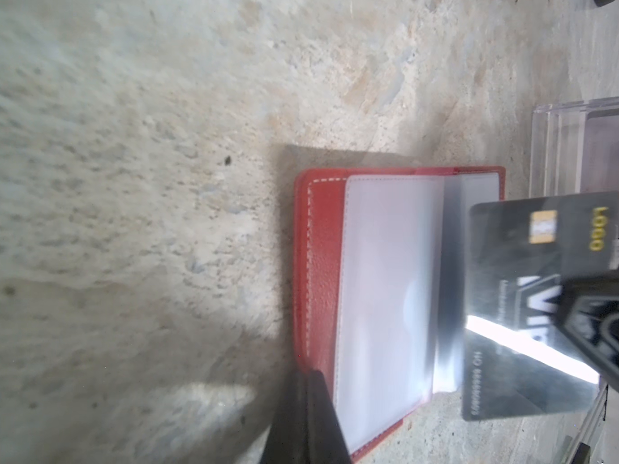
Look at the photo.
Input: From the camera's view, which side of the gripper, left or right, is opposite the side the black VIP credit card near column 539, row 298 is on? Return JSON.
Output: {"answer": "left"}
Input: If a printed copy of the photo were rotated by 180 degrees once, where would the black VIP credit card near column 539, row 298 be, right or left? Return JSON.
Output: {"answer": "left"}
